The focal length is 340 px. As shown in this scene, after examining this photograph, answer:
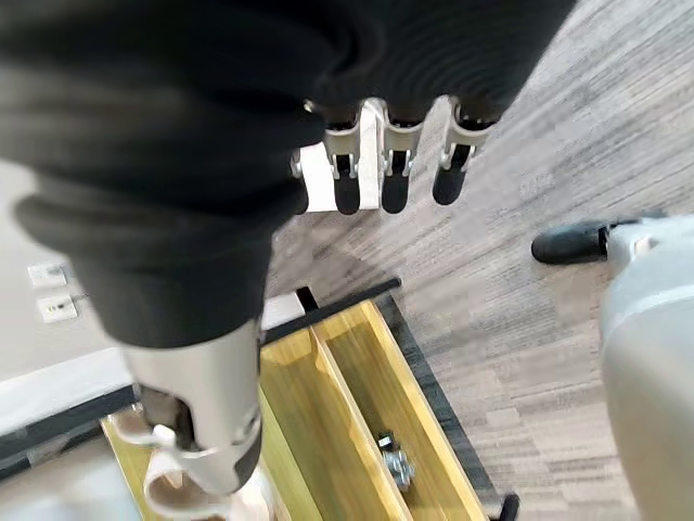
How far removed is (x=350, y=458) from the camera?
1.899 feet

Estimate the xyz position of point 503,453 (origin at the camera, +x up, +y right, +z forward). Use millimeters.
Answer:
(-373, 362, 716)

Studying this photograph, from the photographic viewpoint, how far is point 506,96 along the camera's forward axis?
3.38 inches

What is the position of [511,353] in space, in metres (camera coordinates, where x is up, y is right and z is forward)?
(-0.152, 0.352, 0.667)

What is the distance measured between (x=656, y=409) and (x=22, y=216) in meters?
0.210

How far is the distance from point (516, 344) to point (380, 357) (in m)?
0.266

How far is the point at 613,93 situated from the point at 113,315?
0.695 metres

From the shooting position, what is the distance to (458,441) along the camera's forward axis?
2.539 feet

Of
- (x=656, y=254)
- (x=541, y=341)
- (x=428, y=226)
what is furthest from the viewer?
(x=428, y=226)

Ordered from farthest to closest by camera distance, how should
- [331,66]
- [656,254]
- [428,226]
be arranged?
[428,226] → [656,254] → [331,66]

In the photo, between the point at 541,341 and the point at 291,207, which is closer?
the point at 291,207

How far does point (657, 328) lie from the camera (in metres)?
0.153

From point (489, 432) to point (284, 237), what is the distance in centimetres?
70.0

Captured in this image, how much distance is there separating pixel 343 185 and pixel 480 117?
7.2cm

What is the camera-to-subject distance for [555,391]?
63.3cm

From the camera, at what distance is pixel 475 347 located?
70.7 cm

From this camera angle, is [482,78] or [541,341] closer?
[482,78]

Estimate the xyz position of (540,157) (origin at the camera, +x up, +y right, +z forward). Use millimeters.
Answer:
(199, 352, 575)

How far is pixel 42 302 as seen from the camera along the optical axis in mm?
1020

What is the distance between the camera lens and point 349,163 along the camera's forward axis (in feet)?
0.513

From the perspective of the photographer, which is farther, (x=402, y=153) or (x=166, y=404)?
(x=402, y=153)

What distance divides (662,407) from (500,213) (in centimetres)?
55.1

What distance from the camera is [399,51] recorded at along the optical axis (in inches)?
2.48
